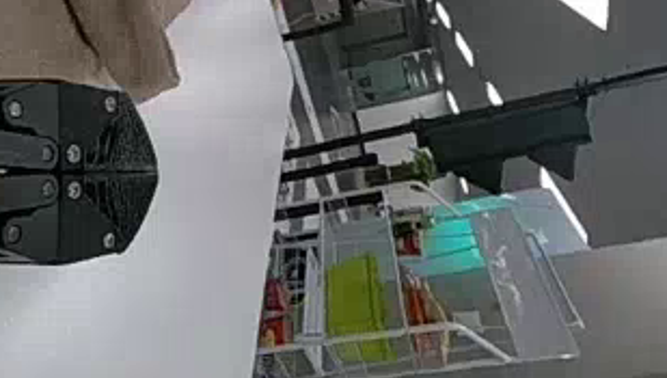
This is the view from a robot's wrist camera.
**Check the photo: how much farther is the point at [616, 277] than the point at [117, 281]?**
1.991 m.

**The point at [255, 150] — depth?**
0.668 m.

**closer to camera: the point at [281, 264] or the point at [234, 247]?**
The point at [234, 247].

**Depth of the point at [152, 275] from the viewer?**
0.345 m.

**Tell me the distance between the camera and the point at [553, 247].**
2.682 m.

